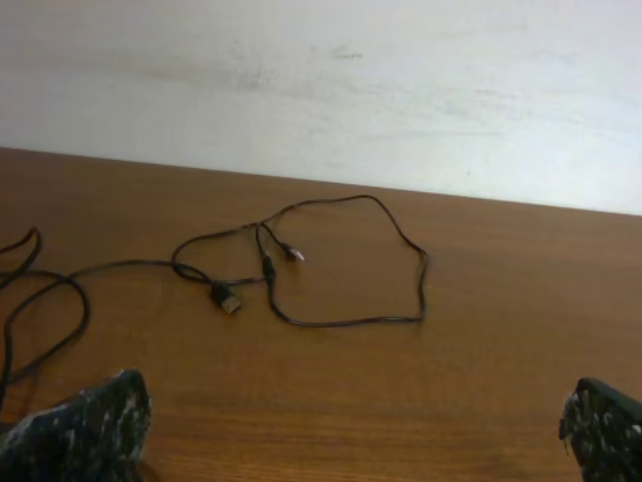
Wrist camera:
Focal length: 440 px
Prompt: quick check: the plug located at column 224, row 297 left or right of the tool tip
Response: left

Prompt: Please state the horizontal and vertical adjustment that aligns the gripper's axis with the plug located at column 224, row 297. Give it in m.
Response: 0.13m left, then 0.14m down

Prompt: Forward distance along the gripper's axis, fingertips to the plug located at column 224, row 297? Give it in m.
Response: 0.25m

